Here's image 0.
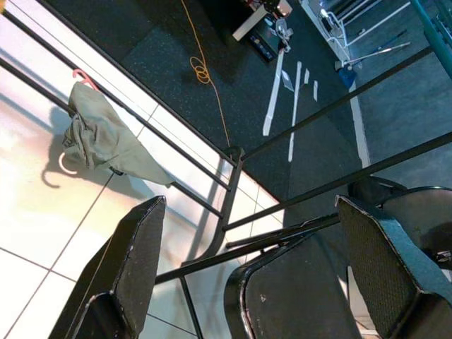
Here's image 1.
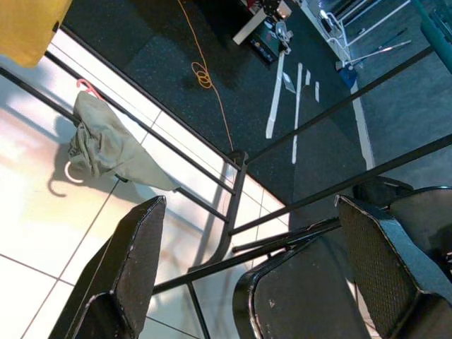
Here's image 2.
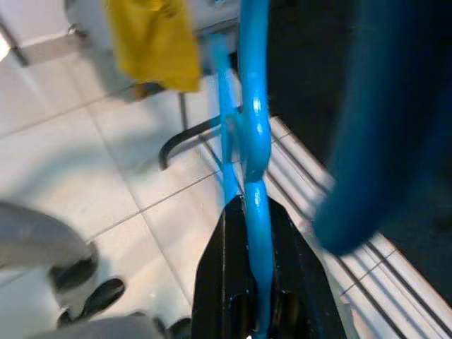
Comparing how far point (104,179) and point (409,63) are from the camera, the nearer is point (409,63).
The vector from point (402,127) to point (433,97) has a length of 11 millimetres.
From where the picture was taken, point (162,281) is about 835 millimetres away.
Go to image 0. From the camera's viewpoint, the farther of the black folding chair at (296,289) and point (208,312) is point (208,312).
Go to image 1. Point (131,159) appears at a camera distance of 732 millimetres.
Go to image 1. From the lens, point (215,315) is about 919 millimetres away.
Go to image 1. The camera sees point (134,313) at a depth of 78 millimetres.
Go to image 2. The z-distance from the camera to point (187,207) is 962 millimetres.
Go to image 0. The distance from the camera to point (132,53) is 1057 millimetres.
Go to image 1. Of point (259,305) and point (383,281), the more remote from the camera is point (259,305).
